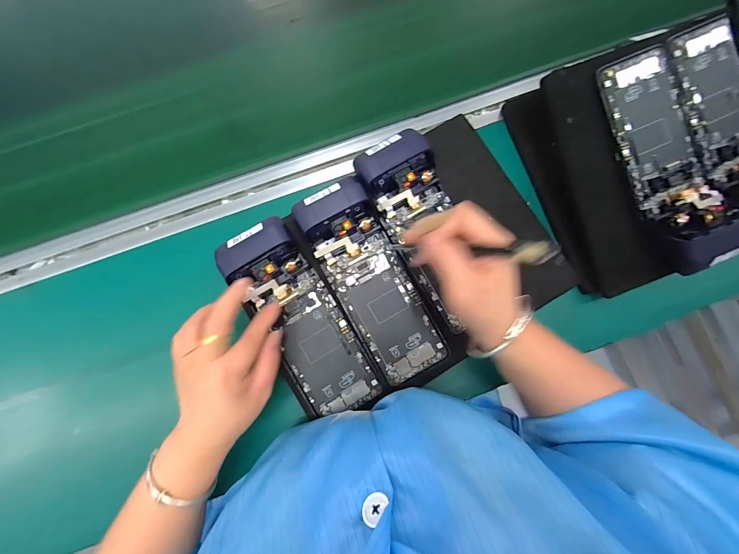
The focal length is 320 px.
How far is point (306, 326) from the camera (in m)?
0.326
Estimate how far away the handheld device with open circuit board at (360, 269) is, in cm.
33.8
